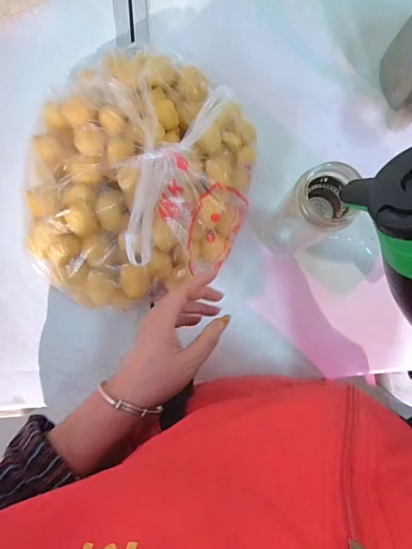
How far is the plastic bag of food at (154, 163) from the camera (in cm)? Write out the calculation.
Opposite edges: (127, 50), (127, 308)
Actual size ≈ 32.1 cm
Size in pixels = 308 − 50 = 258 px
Focal length ≈ 370 px
Depth = focal length × actual size ÷ size in pixels = 370 × 32.1 ÷ 258 = 46.0 cm
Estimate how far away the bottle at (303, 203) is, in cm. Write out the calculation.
Opposite edges: (353, 167), (278, 254)
Actual size ≈ 13.1 cm
Size in pixels = √((353 − 278)² + (254 − 167)²) = 115 px
Depth = focal length × actual size ÷ size in pixels = 370 × 13.1 ÷ 115 = 42.1 cm
